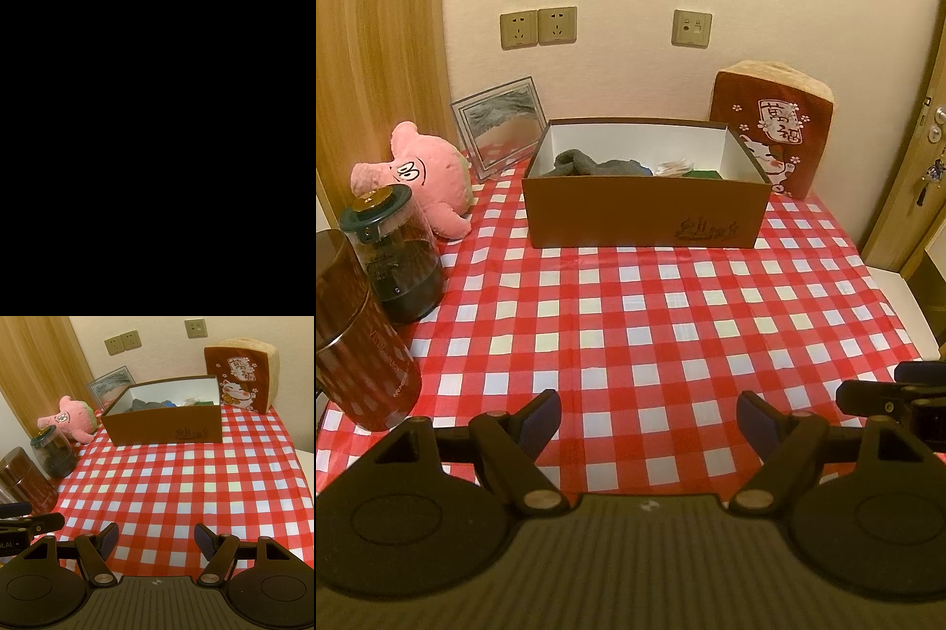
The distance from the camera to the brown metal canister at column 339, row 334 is 232 mm.
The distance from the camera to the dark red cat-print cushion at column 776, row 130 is 570 mm.
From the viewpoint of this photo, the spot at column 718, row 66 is 681 mm away.
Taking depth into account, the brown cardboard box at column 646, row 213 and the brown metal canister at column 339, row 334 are 399 mm apart.
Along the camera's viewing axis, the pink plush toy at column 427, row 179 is 454 mm out.
